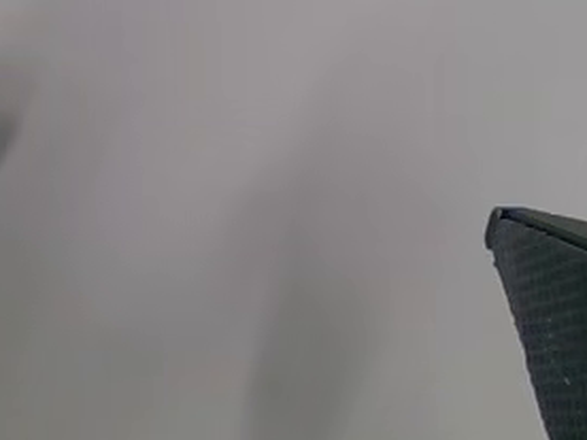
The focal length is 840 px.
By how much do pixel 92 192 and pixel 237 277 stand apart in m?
0.04

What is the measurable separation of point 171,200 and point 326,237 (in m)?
0.03

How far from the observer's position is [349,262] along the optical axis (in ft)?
0.56

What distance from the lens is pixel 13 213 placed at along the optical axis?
0.18m

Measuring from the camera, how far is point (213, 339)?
0.532 ft

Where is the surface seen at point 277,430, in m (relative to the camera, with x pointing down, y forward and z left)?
(0.037, 0.153, 0.003)

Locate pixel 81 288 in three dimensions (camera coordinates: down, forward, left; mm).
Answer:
(14, 168, 43)

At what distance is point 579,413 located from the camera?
9.0cm

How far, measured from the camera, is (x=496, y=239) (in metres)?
0.11

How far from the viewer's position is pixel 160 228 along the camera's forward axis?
0.576 ft

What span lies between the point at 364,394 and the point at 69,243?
6.7 centimetres

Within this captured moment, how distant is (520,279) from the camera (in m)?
0.10

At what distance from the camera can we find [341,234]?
17.3 centimetres

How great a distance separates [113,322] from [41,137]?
53 mm

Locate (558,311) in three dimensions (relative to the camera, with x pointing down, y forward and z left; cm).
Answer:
(0.9, 9.4, -2.7)

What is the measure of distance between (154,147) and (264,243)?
36 millimetres

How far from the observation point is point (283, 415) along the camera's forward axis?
6.07 inches

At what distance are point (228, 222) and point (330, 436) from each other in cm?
4.9
